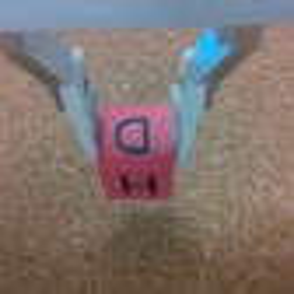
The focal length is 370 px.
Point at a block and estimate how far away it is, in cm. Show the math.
Pixel: (134, 159)
Endpoints: (99, 152), (173, 152)
Size in pixels = 173 − 99 = 74 px
Actual size ≈ 3.3 cm
Depth = focal length × actual size / size in pixels = 370 × 3.3 / 74 = 16.5 cm
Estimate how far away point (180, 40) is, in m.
0.33
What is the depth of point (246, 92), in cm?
29.1
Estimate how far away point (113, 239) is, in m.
0.23
